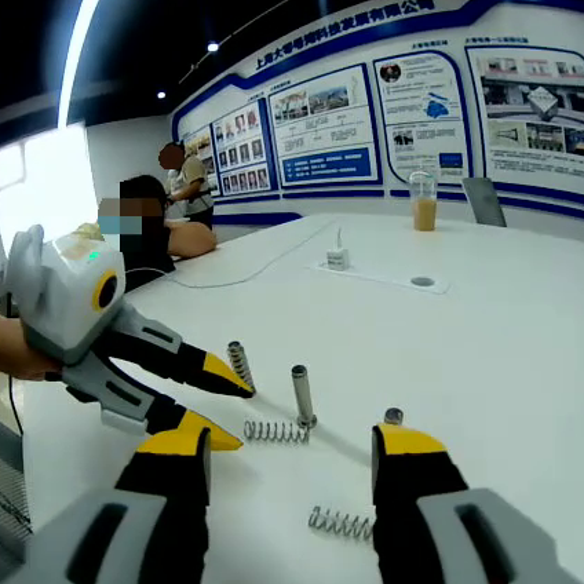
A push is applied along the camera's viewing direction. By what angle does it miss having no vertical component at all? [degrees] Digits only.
23
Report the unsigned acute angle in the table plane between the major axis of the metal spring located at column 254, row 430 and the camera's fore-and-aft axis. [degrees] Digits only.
80
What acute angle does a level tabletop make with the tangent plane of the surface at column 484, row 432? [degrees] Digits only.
0
